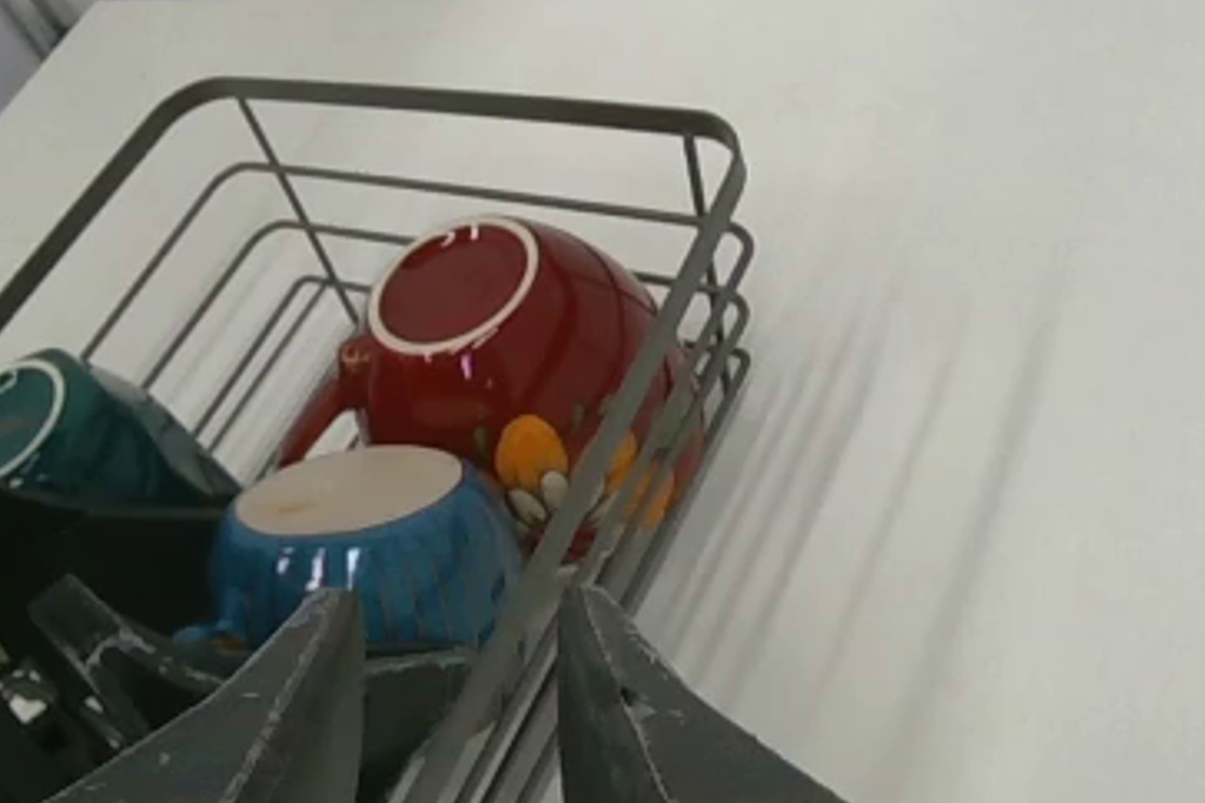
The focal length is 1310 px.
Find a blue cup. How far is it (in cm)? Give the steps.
Pixel: (400, 525)
Edge pixels: (214, 549), (516, 549)
Apparent size = 516 - 214 = 302 px
True size ≈ 7.8 cm
Distance from the camera = focal length · true size / apparent size = 1310 · 7.8 / 302 = 33.8 cm
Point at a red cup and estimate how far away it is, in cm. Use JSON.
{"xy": [496, 353], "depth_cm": 36.5}
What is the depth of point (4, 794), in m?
0.270
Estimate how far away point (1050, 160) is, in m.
0.466
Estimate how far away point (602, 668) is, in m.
0.116
